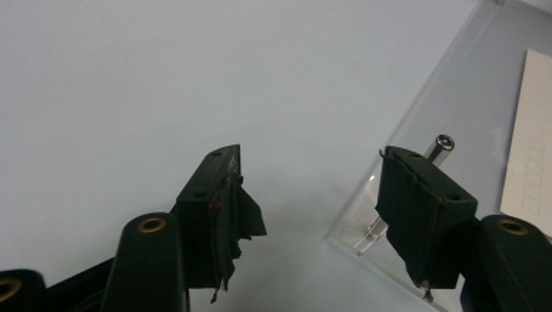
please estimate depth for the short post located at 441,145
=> approx. 85 millimeters
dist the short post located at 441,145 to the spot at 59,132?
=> approx. 182 millimeters
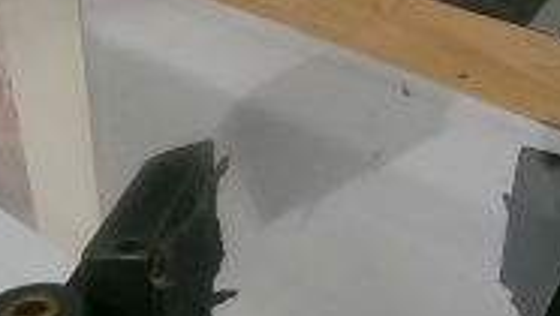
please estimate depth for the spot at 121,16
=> approx. 322 millimeters
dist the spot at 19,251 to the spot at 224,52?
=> approx. 124 millimeters
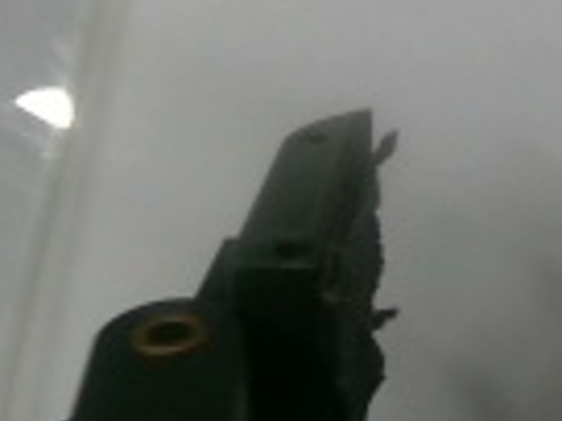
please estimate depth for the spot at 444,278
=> approx. 143 millimeters
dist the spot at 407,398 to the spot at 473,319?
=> approx. 16 millimeters
